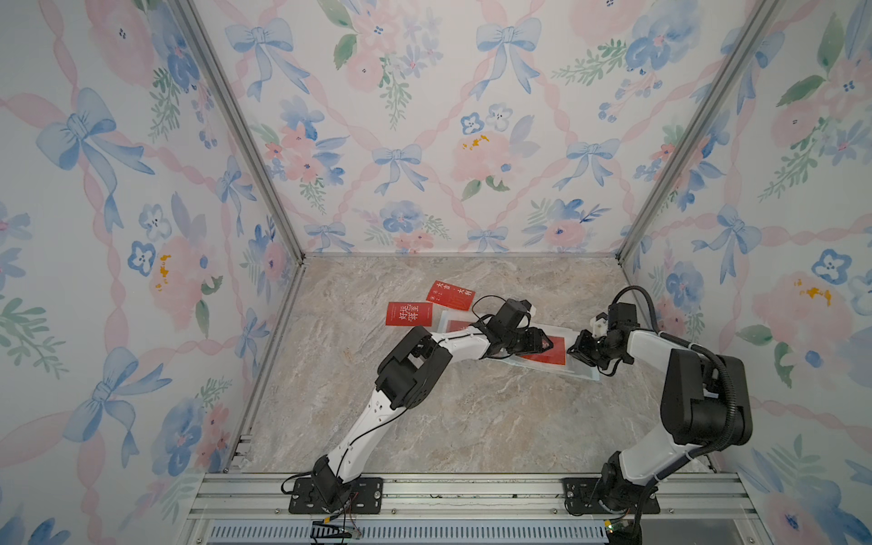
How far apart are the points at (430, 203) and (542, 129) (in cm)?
39.1
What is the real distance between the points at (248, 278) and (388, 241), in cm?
46.5
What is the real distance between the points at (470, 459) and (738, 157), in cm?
95.1
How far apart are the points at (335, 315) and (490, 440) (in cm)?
58.4
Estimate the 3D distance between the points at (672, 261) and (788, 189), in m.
0.36
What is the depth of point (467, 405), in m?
0.89
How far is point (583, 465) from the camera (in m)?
0.80
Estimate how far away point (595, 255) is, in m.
1.26
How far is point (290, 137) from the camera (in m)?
0.93
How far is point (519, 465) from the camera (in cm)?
80.3
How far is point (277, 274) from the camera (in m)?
1.14
